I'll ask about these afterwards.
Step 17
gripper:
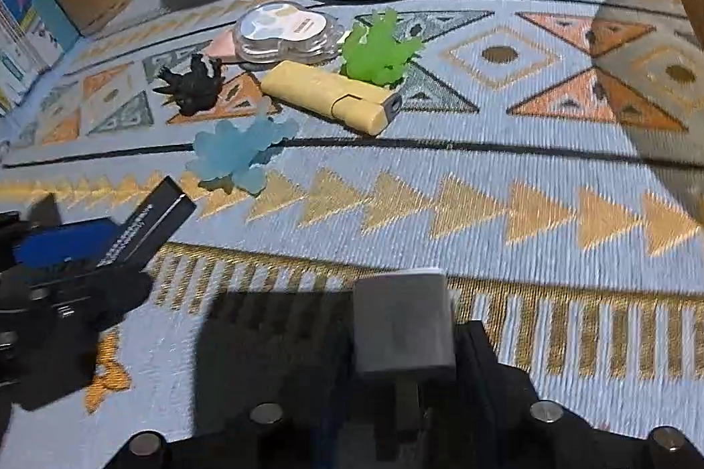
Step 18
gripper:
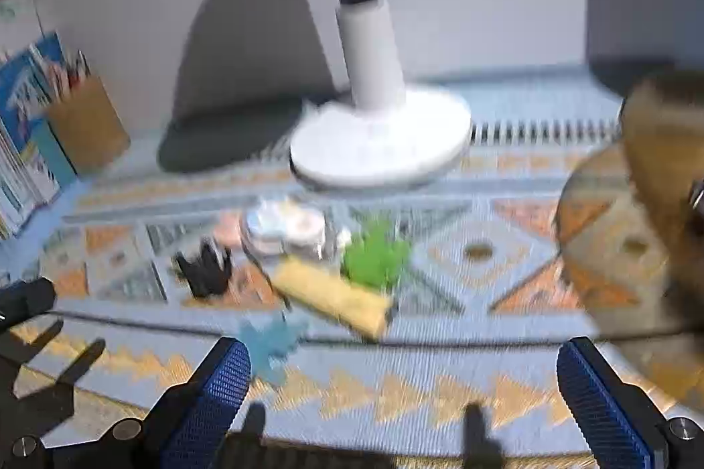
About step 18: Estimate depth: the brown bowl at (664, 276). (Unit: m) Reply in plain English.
The depth is 0.203 m.

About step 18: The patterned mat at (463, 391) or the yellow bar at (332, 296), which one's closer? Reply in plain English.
I'd say the patterned mat.

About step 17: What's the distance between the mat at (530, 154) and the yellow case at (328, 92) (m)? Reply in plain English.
About 0.095 m.

